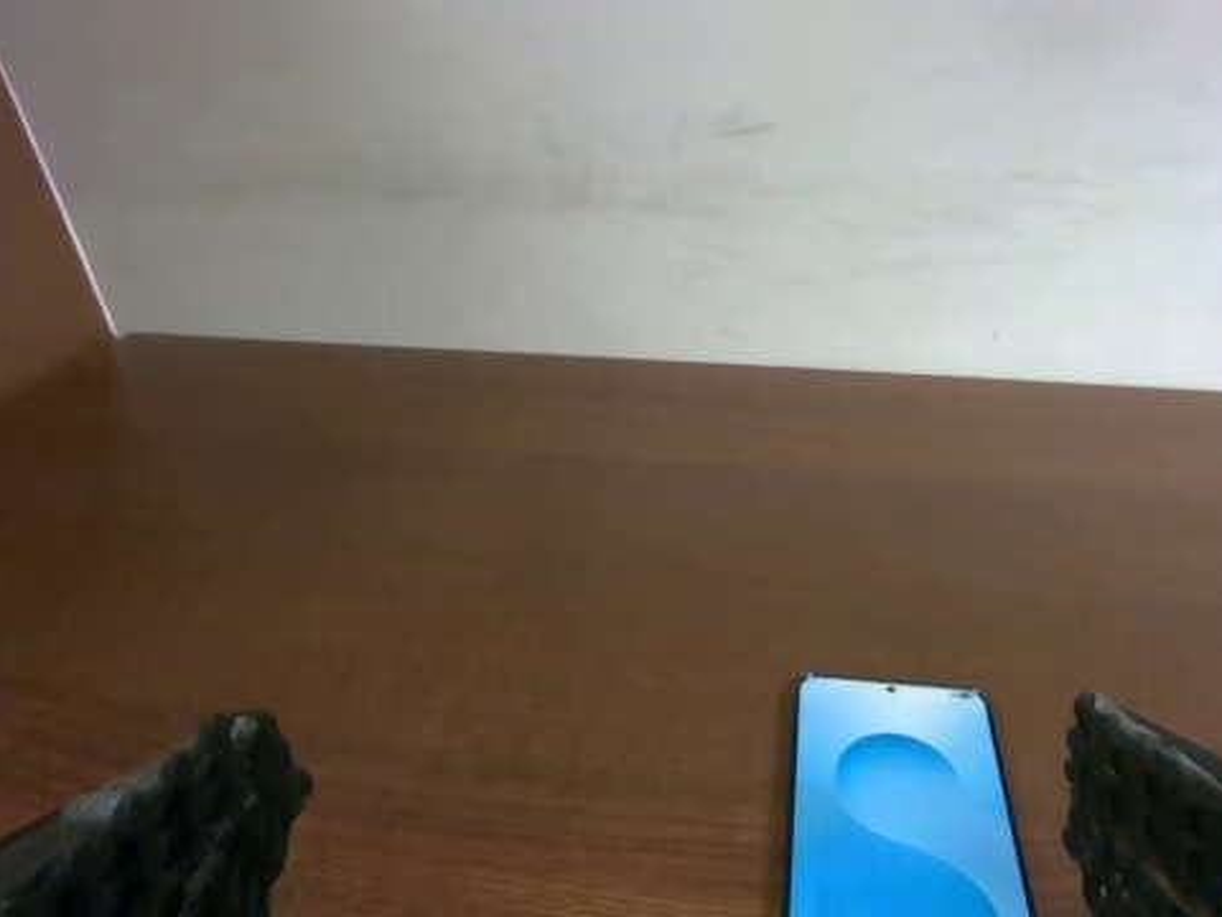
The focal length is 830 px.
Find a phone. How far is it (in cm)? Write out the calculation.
Position in the image: (905, 849)
Edges: (793, 796), (1006, 796)
Span in pixels = 1006 - 793 = 213 px
Actual span ≈ 7.4 cm
Distance from the camera = focal length · actual span / span in pixels = 830 · 7.4 / 213 = 28.8 cm
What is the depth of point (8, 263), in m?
0.58
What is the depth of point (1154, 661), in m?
0.35
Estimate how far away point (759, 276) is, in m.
0.59
